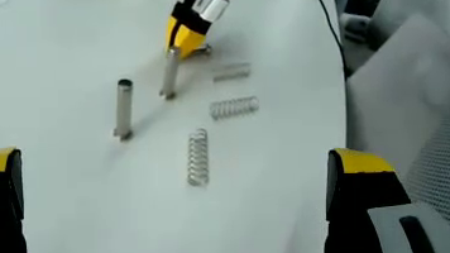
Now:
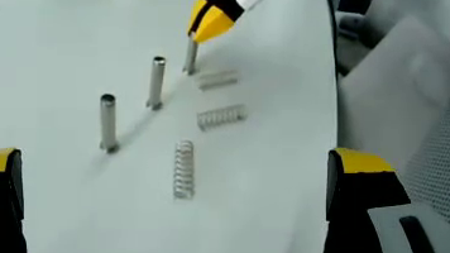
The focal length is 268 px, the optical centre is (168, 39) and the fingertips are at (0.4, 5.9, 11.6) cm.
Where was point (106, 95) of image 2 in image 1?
[123, 80]
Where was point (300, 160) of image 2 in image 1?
[310, 151]
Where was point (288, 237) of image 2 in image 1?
[290, 228]
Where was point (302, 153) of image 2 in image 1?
[312, 145]
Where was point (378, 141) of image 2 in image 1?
[384, 138]
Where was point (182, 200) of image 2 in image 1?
[195, 188]
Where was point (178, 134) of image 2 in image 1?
[192, 123]
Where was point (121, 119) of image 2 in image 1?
[137, 106]
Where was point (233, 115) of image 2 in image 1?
[245, 106]
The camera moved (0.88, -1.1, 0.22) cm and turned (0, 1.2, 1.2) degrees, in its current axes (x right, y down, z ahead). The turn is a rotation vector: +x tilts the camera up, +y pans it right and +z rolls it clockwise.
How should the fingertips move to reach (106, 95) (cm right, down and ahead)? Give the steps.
Same point in image 1: (123, 80)
Lens distortion: too large to triangulate
Estimated depth ≈ 19.5 cm
Right of the camera ≈ -4.6 cm
Down from the camera ≈ 4.2 cm
Offset = (right, down, depth) − fingertips = (-4.6, 4.2, 19.5) − (0.4, 5.9, 11.6) = (-5.0, -1.7, 7.9) cm
Between the fingers? no
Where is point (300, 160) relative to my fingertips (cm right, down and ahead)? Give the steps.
Same point in image 1: (310, 151)
Lens distortion: too large to triangulate
Estimated depth ≈ 22.3 cm
Right of the camera ≈ 13.1 cm
Down from the camera ≈ 12.0 cm
Offset = (right, down, depth) − fingertips = (13.1, 12.0, 22.3) − (0.4, 5.9, 11.6) = (12.7, 6.1, 10.7) cm
Between the fingers? no
